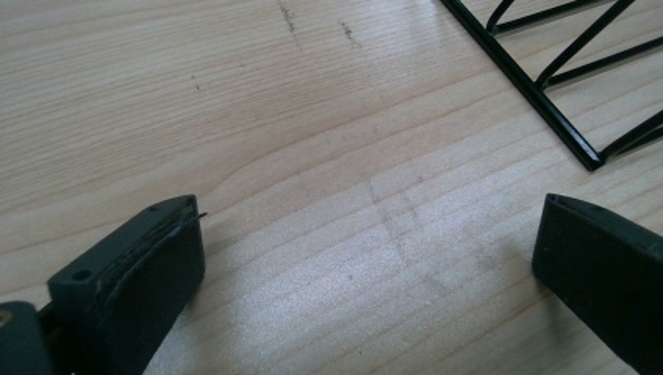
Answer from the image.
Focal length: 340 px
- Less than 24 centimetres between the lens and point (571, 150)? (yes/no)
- Yes.
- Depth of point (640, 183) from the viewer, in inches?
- About 4.3 inches.
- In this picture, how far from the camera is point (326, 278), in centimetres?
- Maybe 10.0 centimetres.
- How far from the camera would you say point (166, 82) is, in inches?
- 5.2 inches from the camera.
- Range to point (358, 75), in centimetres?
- I'd say 13.2 centimetres.
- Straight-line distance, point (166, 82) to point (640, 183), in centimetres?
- Best guess: 17.1 centimetres.
